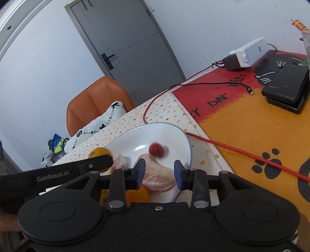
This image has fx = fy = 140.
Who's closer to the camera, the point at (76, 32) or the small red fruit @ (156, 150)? the small red fruit @ (156, 150)
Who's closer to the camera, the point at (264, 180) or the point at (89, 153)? the point at (264, 180)
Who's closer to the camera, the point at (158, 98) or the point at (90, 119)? the point at (158, 98)
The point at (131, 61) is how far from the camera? ~1.641 meters
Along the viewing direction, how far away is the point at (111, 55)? ~1.548 meters
